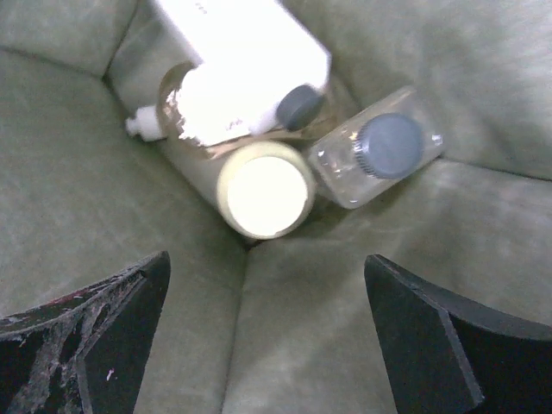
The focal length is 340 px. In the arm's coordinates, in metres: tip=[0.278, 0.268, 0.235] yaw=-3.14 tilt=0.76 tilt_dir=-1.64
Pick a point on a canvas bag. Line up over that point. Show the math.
Canvas bag: pixel (86, 173)
Spot straight below the gripper: (261, 231)
Error right in the picture ≈ -0.119 m
Error up in the picture ≈ 0.034 m
Picture right, in the arm's axes = (cos(yaw), sin(yaw)) = (cos(-3.14), sin(-3.14)) = (-1.000, -0.002)
Picture up, in the arm's axes = (-sin(yaw), cos(yaw)) = (0.002, -1.000)
Move = error right × picture right + error up × picture up = -0.119 × (-1.000, -0.002) + 0.034 × (0.002, -1.000) = (0.119, -0.034) m
Target = tip + move = (0.278, 0.268) + (0.119, -0.034) = (0.397, 0.234) m
Length of the move = √(0.119² + (-0.034)²) = 0.124 m
Lined up already (within 0.02 m)? 0.124 ≥ 0.02, so no
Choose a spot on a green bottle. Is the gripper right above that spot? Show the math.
Green bottle: pixel (260, 190)
Spot straight below the gripper: (261, 231)
Error right in the picture ≈ -0.001 m
Error up in the picture ≈ 0.025 m
Picture right, in the arm's axes = (cos(yaw), sin(yaw)) = (cos(-3.14), sin(-3.14)) = (-1.000, -0.002)
Picture up, in the arm's axes = (-sin(yaw), cos(yaw)) = (0.002, -1.000)
Move = error right × picture right + error up × picture up = -0.001 × (-1.000, -0.002) + 0.025 × (0.002, -1.000) = (0.001, -0.025) m
Target = tip + move = (0.278, 0.268) + (0.001, -0.025) = (0.279, 0.243) m
Length of the move = √(0.001² + (-0.025)²) = 0.025 m
Lined up (within 0.02 m)? 0.025 ≥ 0.02, so no
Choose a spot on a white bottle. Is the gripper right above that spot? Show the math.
White bottle: pixel (249, 44)
Spot straight below the gripper: (261, 231)
Error right in the picture ≈ -0.008 m
Error up in the picture ≈ 0.131 m
Picture right, in the arm's axes = (cos(yaw), sin(yaw)) = (cos(-3.14), sin(-3.14)) = (-1.000, -0.002)
Picture up, in the arm's axes = (-sin(yaw), cos(yaw)) = (0.002, -1.000)
Move = error right × picture right + error up × picture up = -0.008 × (-1.000, -0.002) + 0.131 × (0.002, -1.000) = (0.008, -0.131) m
Target = tip + move = (0.278, 0.268) + (0.008, -0.131) = (0.286, 0.137) m
Length of the move = √(0.008² + (-0.131)²) = 0.131 m
Lined up (within 0.02 m)? 0.131 ≥ 0.02, so no
